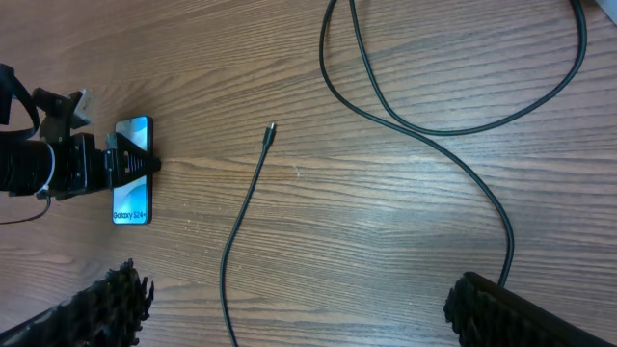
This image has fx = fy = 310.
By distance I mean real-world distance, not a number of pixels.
The distance separating pixel 110,163 and pixel 233,226 is roughly 0.16 m.
Between pixel 126,303 and pixel 576,127, the one lying at greater depth is pixel 576,127.
Straight-line distance, pixel 194,53 to pixel 576,127: 0.44 m.
Measured from the camera, the closer of pixel 194,53 and pixel 66,141 is pixel 66,141.
The z-distance from the camera to pixel 93,146 is 0.36 m.
From the lens, pixel 233,226 is about 0.38 m away.
Pixel 66,141 lies at a distance from pixel 126,303 of about 0.36 m.
